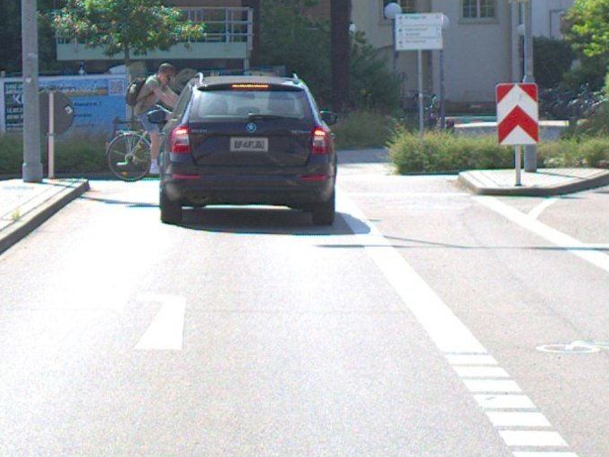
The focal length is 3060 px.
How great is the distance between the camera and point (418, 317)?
19226mm

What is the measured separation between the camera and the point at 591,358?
16.4 meters

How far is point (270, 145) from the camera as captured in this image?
96.9ft

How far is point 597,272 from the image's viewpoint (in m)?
23.3

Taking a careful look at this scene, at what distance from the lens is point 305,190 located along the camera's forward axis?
96.8 feet

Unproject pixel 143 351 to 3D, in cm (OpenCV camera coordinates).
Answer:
(-87, 66, 1653)

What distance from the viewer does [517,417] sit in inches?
535

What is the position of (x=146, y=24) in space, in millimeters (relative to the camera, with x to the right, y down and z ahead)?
(-3404, -4339, 65647)

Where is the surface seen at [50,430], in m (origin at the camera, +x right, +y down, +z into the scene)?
(-1.06, 0.84, 12.80)

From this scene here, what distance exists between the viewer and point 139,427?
1297 centimetres

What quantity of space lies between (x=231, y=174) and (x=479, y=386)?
1432cm

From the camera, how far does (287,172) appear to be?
29361 mm

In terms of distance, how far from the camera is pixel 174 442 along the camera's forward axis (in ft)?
41.5
